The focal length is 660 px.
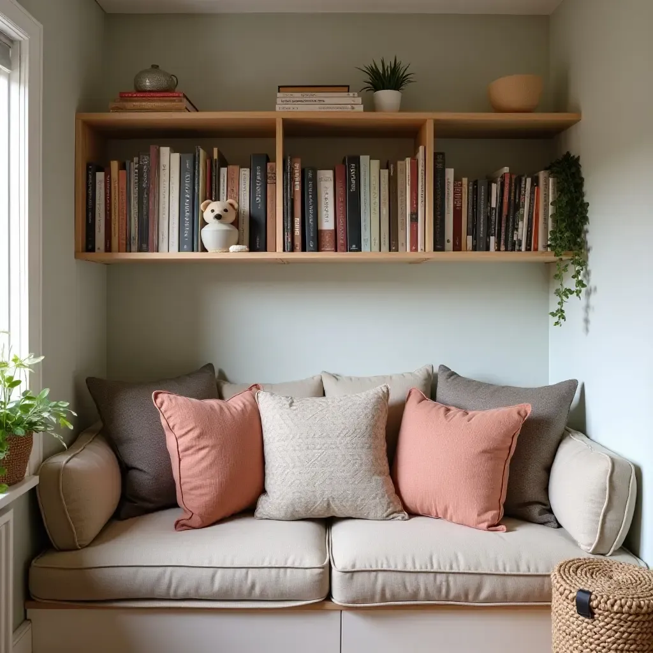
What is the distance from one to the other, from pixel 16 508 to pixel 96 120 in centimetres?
142

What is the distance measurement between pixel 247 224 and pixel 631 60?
1.44 meters

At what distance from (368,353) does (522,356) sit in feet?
2.18

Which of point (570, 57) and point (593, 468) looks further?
point (570, 57)

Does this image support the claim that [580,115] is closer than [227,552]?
No

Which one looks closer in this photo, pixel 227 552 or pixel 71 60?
pixel 227 552

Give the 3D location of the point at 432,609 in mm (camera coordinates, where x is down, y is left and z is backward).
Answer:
(875, -326, -2029)

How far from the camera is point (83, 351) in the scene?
255 centimetres

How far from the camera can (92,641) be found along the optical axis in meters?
2.02

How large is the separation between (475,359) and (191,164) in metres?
1.42

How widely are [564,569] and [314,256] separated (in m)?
1.35

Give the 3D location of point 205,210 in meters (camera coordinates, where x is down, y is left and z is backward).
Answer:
(-0.44, 0.46, -2.51)

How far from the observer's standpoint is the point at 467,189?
258 centimetres

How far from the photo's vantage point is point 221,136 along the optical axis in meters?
2.75

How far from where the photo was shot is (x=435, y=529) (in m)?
2.17

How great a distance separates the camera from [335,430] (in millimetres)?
2297

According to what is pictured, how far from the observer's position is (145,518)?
2.31 meters

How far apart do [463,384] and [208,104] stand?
157cm

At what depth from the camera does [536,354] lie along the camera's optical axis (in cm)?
283

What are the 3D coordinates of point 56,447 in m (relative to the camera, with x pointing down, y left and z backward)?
(0.42, 0.94, -2.29)

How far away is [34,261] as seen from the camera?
209 cm
